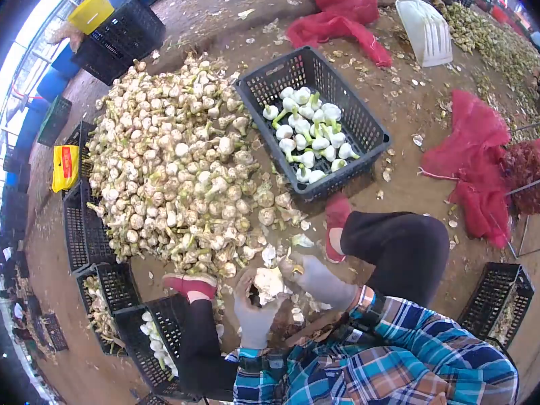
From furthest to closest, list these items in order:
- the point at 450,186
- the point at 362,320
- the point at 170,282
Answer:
1. the point at 170,282
2. the point at 450,186
3. the point at 362,320

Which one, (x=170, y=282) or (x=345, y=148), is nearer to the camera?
(x=345, y=148)

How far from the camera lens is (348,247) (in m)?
0.538

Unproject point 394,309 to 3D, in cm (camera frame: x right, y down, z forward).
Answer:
(21.7, 18.7, 28.1)

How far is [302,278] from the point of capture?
1.116 feet

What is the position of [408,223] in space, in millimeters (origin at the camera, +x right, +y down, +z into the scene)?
(252, 36, 316)

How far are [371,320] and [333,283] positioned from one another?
0.104 metres

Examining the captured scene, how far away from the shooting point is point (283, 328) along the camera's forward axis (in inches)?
26.61

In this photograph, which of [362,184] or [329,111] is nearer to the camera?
[329,111]

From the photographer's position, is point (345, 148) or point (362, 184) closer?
point (345, 148)

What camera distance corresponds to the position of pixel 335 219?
2.099 feet

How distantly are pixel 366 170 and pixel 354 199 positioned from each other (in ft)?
0.381

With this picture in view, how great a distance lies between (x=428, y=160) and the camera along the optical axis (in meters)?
0.654

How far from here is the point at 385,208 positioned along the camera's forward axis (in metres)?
0.672

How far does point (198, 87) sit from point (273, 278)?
2.939 feet

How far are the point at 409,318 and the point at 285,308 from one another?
0.505 metres

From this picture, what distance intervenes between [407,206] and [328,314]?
0.491 meters

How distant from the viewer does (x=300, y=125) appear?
0.686 meters

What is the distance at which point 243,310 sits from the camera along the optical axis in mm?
339

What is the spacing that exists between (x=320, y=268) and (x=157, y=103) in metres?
0.863

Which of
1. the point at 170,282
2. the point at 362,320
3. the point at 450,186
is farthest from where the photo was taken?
the point at 170,282

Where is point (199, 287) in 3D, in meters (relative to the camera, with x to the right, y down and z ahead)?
(-0.261, 0.310, 0.691)

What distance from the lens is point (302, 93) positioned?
68.3 cm
